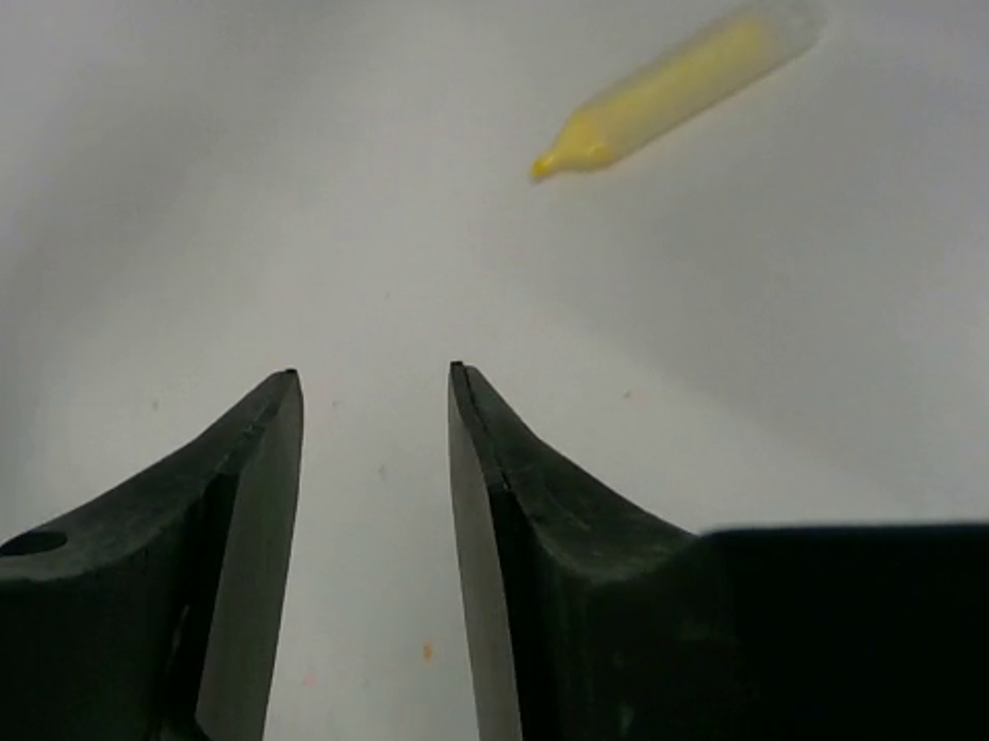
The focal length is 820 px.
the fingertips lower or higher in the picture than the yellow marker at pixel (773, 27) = lower
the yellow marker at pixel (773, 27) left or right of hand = right
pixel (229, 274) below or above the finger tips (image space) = above
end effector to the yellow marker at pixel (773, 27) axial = 14.3 cm
